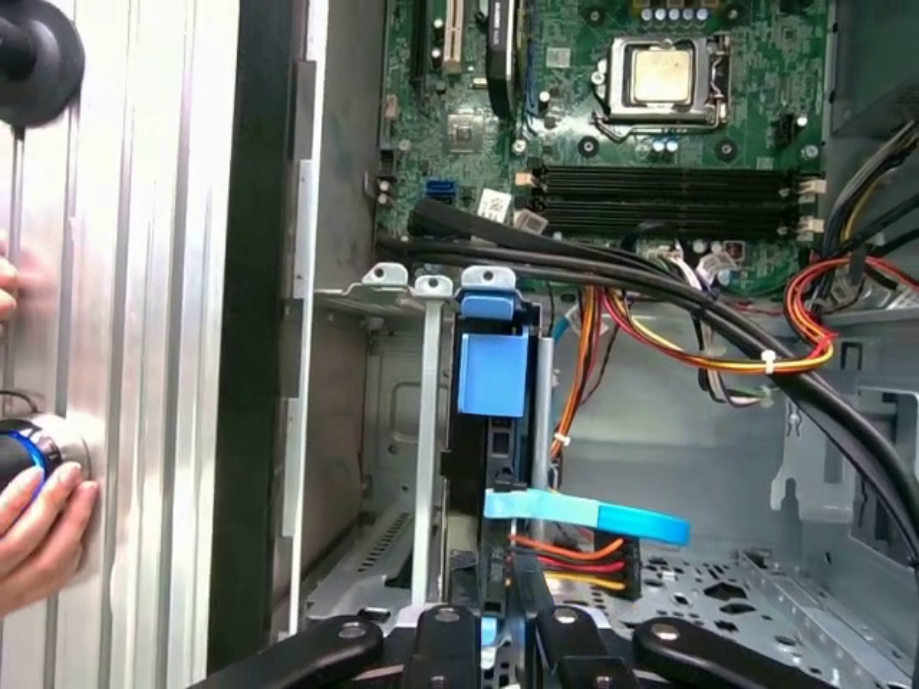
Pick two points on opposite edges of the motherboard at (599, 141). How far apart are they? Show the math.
Physical size ≈ 24.5 cm
Opposite edges: (381, 134), (820, 149)
Size in the image = sqrt((820 - 381)^2 + (149 - 134)^2) = 439 px
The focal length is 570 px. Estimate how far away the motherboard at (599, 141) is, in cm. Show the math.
Depth = focal length * physical size / size in the image = 570 * 24.5 / 439 = 31.8 cm
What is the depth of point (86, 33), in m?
0.38
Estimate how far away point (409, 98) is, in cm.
33.3
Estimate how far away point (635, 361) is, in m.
0.34
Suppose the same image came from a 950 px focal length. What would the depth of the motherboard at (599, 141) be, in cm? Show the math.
Depth = focal length * physical size / size in the image = 950 * 24.5 / 439 = 53.0 cm
